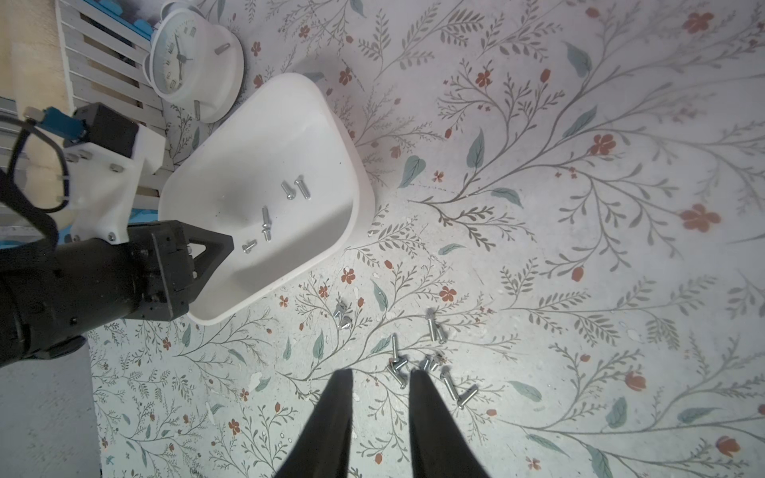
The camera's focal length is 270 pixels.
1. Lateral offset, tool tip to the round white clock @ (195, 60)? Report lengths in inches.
left: 8.3 inches
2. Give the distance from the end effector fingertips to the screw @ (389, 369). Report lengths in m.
~0.189 meters
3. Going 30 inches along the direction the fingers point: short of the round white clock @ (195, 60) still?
no
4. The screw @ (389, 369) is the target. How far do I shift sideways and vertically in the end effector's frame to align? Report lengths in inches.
right: 0.3 inches, down: 5.7 inches
